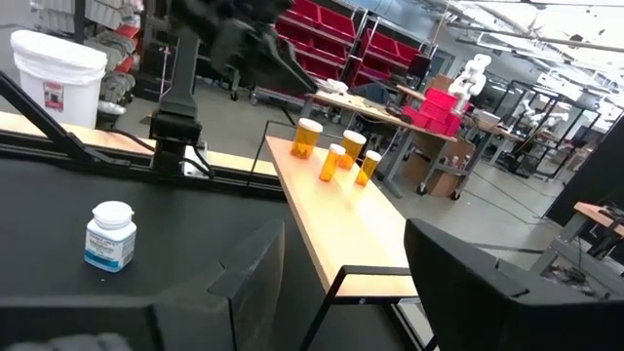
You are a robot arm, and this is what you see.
Q1. Which way should I push the white bottle near (111, 228) to get it closer to the white cap near (349, 135): right or left, from the camera's view?
A1. Right.

Q2. Which word wrongly describes where the white bottle near (111, 228) is relative to the white cap near (349, 135), right or left?
A2. Right.

